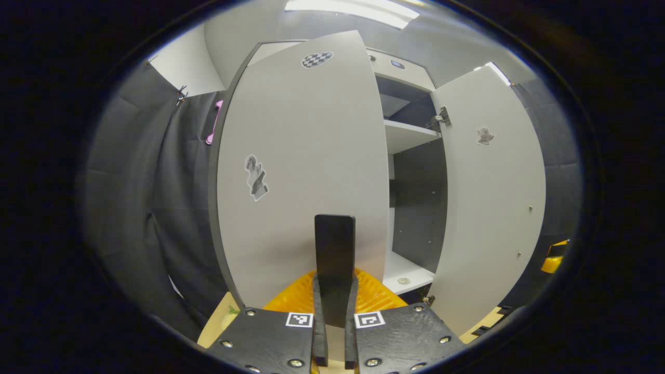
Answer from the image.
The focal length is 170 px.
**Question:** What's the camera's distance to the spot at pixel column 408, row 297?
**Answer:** 0.136 metres

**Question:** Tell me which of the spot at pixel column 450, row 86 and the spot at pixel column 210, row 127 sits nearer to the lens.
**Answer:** the spot at pixel column 450, row 86

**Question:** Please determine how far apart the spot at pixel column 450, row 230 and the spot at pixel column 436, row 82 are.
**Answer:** 0.162 metres

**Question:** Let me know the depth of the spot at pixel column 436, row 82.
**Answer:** 0.107 metres

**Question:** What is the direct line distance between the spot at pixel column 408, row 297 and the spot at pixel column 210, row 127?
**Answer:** 0.384 metres

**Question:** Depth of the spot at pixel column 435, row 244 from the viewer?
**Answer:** 0.129 metres

